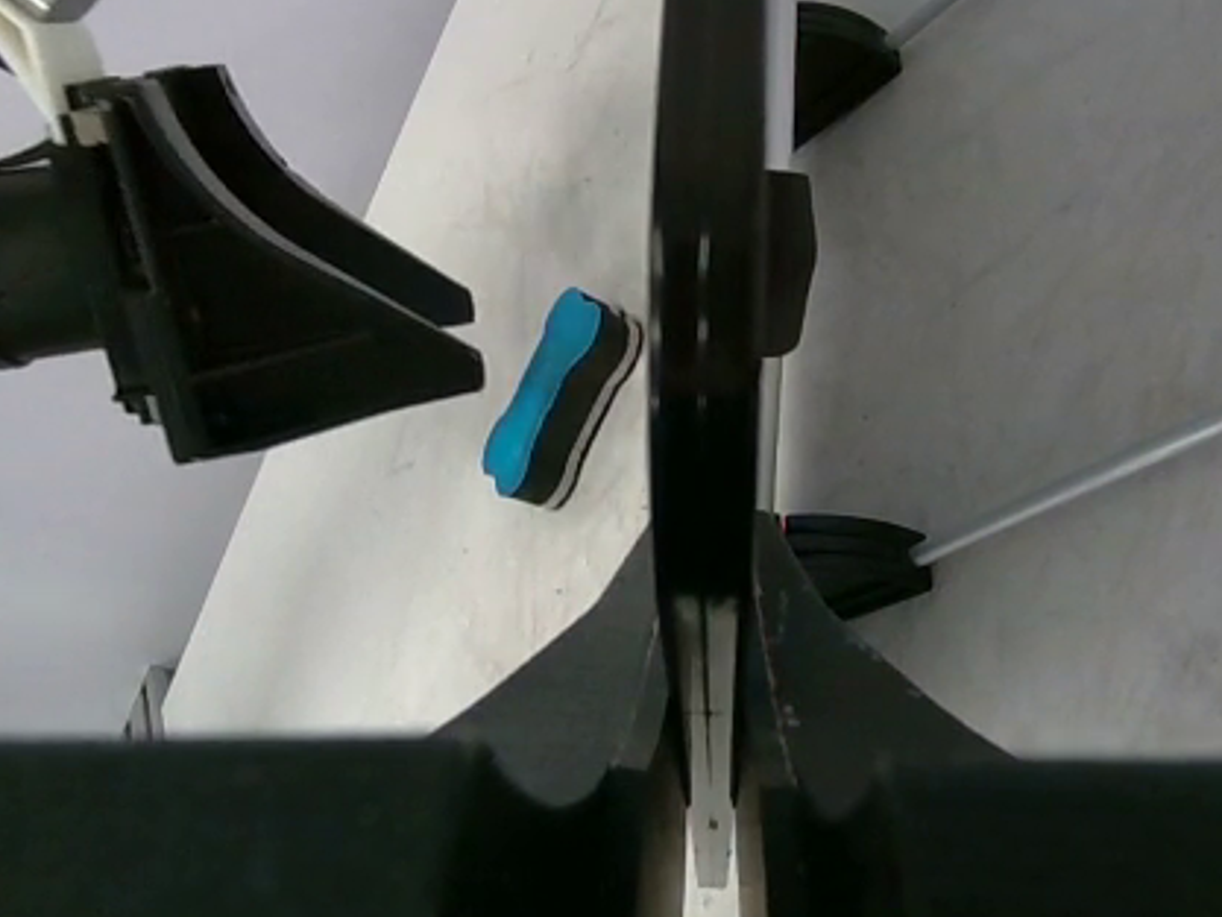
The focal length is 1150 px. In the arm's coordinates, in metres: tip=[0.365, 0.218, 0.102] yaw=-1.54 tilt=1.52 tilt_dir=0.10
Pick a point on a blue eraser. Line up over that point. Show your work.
Blue eraser: pixel (537, 443)
Going straight down, the gripper lands at: (1131, 698)
Error right in the picture ≈ -0.182 m
Error up in the picture ≈ 0.134 m
Picture right, in the arm's axes = (cos(yaw), sin(yaw)) = (cos(-1.54), sin(-1.54)) = (0.031, -1.000)
Picture up, in the arm's axes = (-sin(yaw), cos(yaw)) = (1.000, 0.031)
Move = error right × picture right + error up × picture up = -0.182 × (0.031, -1.000) + 0.134 × (1.000, 0.031) = (0.128, 0.186) m
New position = tip + move = (0.365, 0.218) + (0.128, 0.186) = (0.493, 0.404) m
Distance to move = √(0.128² + 0.186²) = 0.226 m
Lined up already (within 0.02 m)? 0.226 ≥ 0.02, so no
